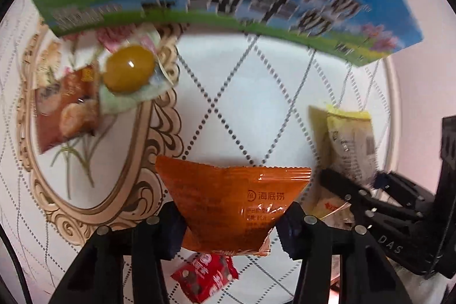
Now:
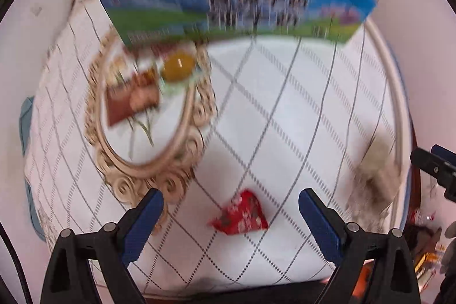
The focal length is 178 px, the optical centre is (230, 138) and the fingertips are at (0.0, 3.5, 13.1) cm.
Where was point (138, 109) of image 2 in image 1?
[70, 132]
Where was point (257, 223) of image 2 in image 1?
[229, 278]
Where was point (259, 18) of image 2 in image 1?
[278, 11]
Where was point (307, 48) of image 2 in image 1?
[317, 66]
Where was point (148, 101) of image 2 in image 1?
[81, 122]
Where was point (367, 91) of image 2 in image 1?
[369, 128]
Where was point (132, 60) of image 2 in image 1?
[67, 50]
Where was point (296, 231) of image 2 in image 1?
[268, 276]
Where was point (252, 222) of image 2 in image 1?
[223, 281]
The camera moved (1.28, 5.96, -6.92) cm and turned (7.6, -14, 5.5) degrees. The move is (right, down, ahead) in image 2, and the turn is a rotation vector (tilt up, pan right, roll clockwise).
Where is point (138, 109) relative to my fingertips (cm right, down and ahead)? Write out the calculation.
Match in image 1: (70, 132)
Lens distortion: too large to triangulate
Depth ≈ 20.6 cm
Right of the camera ≈ -11.8 cm
Down from the camera ≈ -3.8 cm
Offset = (right, down, depth) − fingertips = (-11.8, -3.8, 20.6) − (0.0, 3.5, 13.1) = (-11.8, -7.3, 7.5) cm
Between the fingers? no
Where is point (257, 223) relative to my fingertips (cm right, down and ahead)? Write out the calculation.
Match in image 1: (229, 278)
Lens distortion: too large to triangulate
Depth ≈ 18.9 cm
Right of the camera ≈ 3.2 cm
Down from the camera ≈ 9.8 cm
Offset = (right, down, depth) − fingertips = (3.2, 9.8, 18.9) − (0.0, 3.5, 13.1) = (3.2, 6.3, 5.8) cm
Between the fingers? no
